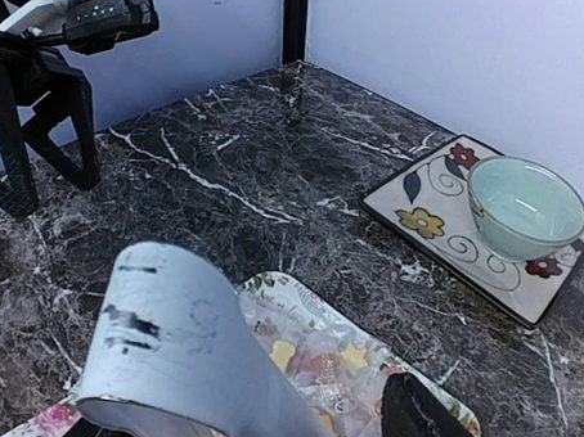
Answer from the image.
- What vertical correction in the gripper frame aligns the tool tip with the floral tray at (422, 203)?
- down 12.5 cm
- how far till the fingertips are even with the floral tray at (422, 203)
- ~31.3 cm
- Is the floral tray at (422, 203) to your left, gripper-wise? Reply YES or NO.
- NO
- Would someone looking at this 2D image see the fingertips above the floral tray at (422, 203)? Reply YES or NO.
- NO
